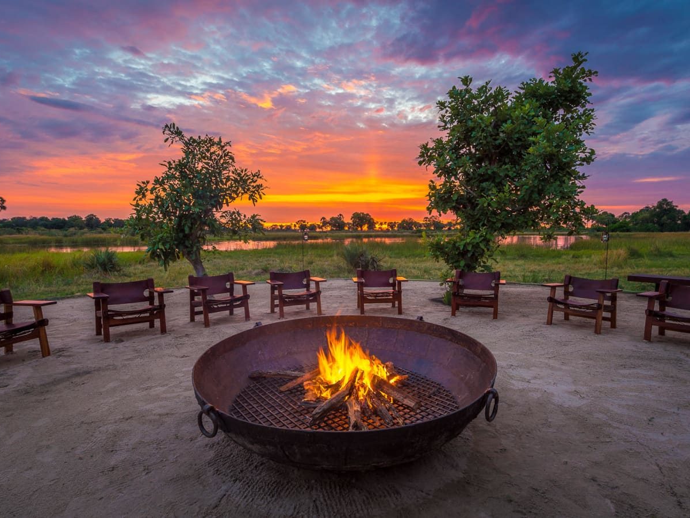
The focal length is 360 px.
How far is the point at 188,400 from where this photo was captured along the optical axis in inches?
124

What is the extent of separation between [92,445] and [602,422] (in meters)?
3.75

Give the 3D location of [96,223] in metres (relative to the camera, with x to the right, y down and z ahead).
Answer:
(-40.04, -5.78, 57.55)

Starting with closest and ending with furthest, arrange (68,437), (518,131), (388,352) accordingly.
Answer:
(68,437) → (388,352) → (518,131)

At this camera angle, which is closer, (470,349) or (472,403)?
(472,403)

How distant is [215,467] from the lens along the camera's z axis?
227cm

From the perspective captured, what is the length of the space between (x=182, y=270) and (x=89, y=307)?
649 cm

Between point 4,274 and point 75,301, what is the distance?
4.89 metres

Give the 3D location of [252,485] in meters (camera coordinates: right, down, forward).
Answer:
(-0.54, 1.33, 2.11)

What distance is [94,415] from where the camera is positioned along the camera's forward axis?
9.48 ft

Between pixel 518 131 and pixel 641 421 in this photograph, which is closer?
pixel 641 421

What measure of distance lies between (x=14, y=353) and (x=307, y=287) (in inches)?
156

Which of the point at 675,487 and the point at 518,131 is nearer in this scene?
the point at 675,487

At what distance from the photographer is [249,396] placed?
290cm

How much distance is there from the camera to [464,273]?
20.0ft

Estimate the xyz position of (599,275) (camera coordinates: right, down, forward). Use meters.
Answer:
(7.79, 0.52, 11.10)

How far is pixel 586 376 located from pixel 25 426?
4.94 metres

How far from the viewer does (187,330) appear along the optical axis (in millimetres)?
5290

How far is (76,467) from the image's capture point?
7.43ft

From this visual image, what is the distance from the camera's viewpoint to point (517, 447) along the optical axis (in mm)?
2472

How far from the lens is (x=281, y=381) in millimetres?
3154

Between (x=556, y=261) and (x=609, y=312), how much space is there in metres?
11.4

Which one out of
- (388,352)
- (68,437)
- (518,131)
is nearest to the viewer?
(68,437)
